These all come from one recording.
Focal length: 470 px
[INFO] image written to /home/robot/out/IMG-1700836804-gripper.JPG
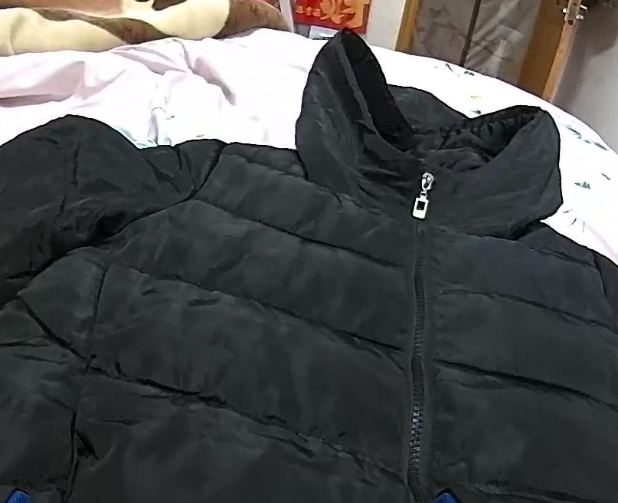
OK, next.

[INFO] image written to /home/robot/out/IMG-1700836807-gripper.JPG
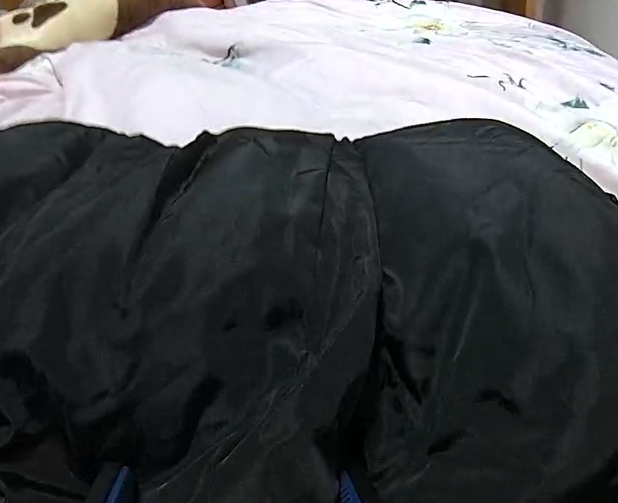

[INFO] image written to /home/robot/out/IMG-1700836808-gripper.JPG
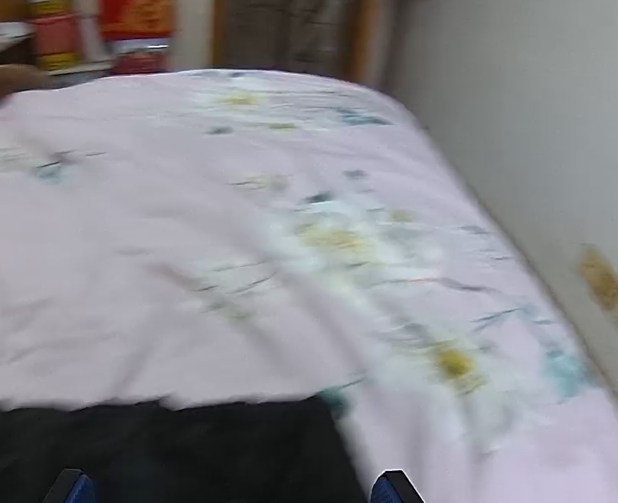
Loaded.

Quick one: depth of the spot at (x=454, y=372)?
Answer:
roughly 14.6in
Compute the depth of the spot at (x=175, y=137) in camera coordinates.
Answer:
roughly 30.2in
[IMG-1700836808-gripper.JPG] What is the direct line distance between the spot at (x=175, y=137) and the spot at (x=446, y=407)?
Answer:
roughly 24.3in
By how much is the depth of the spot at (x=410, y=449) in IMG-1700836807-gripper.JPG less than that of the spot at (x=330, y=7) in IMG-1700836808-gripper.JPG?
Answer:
105.4in
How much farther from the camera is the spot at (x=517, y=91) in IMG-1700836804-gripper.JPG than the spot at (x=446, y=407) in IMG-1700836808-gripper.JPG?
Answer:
30.5in
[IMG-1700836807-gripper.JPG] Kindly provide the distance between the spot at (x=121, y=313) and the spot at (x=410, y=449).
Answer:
roughly 3.3in
